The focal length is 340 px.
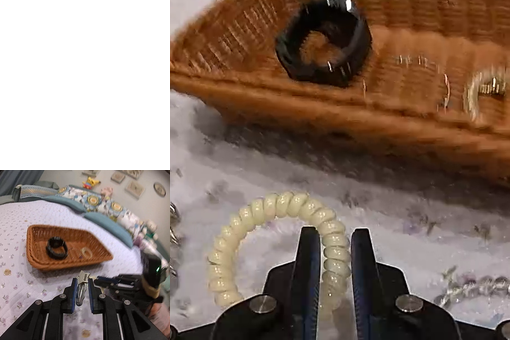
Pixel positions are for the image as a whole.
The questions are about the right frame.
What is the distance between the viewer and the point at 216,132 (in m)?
0.221

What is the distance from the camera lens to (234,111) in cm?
20.1

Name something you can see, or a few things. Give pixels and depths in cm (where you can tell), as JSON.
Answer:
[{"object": "black watch", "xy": [323, 47], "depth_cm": 24.5}, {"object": "thin bangle", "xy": [426, 75]}, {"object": "cream spiral hair tie", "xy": [276, 207]}, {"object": "basket", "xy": [504, 153], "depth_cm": 11.5}, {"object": "pale bead bracelet", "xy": [500, 95]}]

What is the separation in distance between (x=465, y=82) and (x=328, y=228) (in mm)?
139

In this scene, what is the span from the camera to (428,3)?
0.248 m

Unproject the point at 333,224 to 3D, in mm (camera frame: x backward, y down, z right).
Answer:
(-127, 20, -2)

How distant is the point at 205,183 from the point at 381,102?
4.80 inches

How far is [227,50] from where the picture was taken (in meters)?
0.231

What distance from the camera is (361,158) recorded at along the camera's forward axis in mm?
198

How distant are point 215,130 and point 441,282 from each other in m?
0.171

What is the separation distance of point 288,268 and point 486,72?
0.542 feet

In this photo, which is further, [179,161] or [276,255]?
[179,161]

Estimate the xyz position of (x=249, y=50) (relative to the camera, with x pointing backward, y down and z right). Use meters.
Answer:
(-0.250, -0.093, -0.071)

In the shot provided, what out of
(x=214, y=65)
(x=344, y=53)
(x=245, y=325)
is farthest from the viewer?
(x=214, y=65)

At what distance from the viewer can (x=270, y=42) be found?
266mm

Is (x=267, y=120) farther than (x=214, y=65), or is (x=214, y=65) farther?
(x=214, y=65)

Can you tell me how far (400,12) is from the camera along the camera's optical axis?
26.0cm

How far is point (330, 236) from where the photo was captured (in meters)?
0.124
